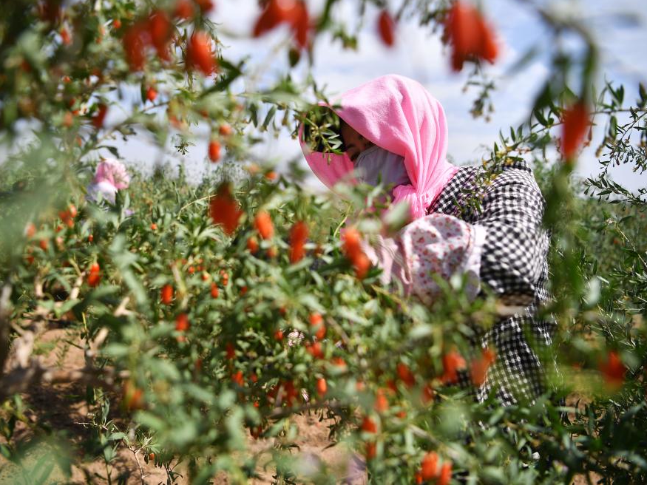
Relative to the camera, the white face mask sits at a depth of 1503 millimeters.
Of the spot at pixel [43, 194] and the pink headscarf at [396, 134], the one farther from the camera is the pink headscarf at [396, 134].
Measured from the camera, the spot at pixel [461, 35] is 771 millimeters away.
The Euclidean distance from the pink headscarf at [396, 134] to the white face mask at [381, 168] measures 111 millimeters.
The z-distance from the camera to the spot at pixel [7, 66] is 779 millimeters.
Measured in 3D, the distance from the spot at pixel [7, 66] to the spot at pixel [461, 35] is 534 millimeters.
